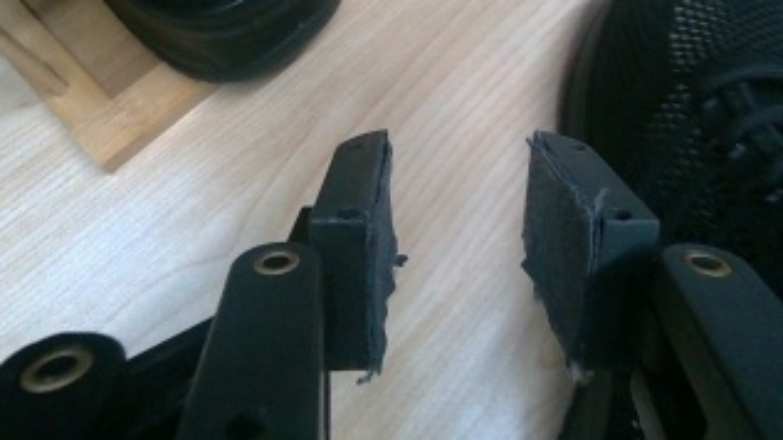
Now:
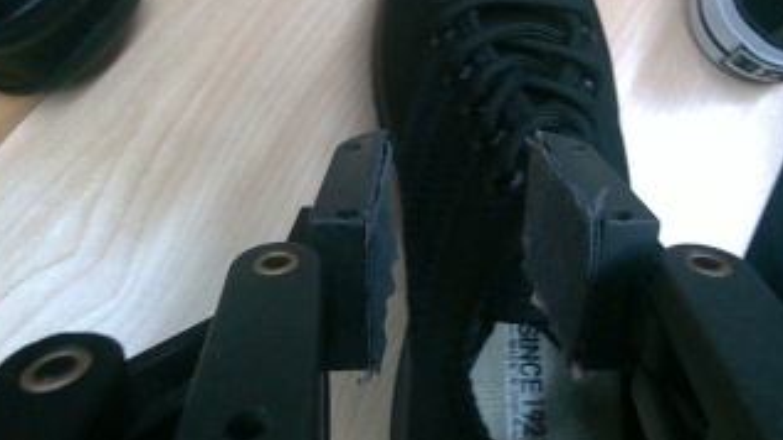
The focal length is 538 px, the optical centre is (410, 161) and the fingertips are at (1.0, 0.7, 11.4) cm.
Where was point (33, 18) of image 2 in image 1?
[252, 7]
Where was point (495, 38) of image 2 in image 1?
[771, 118]
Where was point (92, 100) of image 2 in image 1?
[267, 97]
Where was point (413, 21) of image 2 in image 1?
[642, 78]
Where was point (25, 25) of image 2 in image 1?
[243, 13]
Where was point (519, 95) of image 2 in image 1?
out of view
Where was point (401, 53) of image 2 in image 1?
[622, 108]
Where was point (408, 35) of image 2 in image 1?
[635, 94]
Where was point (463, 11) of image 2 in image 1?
[731, 81]
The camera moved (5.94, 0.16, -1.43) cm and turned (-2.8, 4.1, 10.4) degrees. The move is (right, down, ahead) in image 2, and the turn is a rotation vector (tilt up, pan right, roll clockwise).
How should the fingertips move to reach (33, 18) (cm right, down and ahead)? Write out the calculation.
Same point in image 1: (252, 7)
Lens distortion: small
Corrected for the turn = (252, 7) rotated by (2.8, -4.1, -10.4) degrees = (178, 10)
Parallax in x = 178 - 33 = 145 px
Pixels from centre = 178 - 410 = -232 px
Depth = (focal length × move right - pixels from centre × move ahead) / parallax = (538 × 5.94 - (-232) × (-1.43)) / 145 = (3195.72 - 331.76) / 145 = 2863.96 / 145 = 19.8 cm
Right of the camera = (x - centre x) × depth / focal length = (33 - 410) × 19.8 / 538 = -13.9 cm
Down from the camera = (y - centre y) × depth / focal length = (18 - 161) × 19.8 / 538 = -5.3 cm
Offset = (right, down, depth) - fingertips = (-13.9, -5.3, 19.8) - (1.0, 0.7, 11.4) = (-14.9, -6.0, 8.4) cm
Is that point where the fingertips would close? no
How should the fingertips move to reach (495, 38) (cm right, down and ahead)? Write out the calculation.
Same point in image 1: (771, 118)
Lens distortion: small
Corrected for the turn = (771, 118) rotated by (2.8, -4.1, -10.4) degrees = (705, 35)
Parallax in x = 705 - 495 = 210 px
Pixels from centre = 705 - 410 = 295 px
Depth = (focal length × move right - pixels from centre × move ahead) / parallax = (538 × 5.94 - 295 × (-1.43)) / 210 = (3195.72 - (-421.85)) / 210 = 3617.57 / 210 = 17.2 cm
Right of the camera = (x - centre x) × depth / focal length = (495 - 410) × 17.2 / 538 = 2.7 cm
Down from the camera = (y - centre y) × depth / focal length = (38 - 161) × 17.2 / 538 = -3.9 cm
Offset = (right, down, depth) - fingertips = (2.7, -3.9, 17.2) - (1.0, 0.7, 11.4) = (1.7, -4.6, 5.8) cm
Is that point where the fingertips would close? no
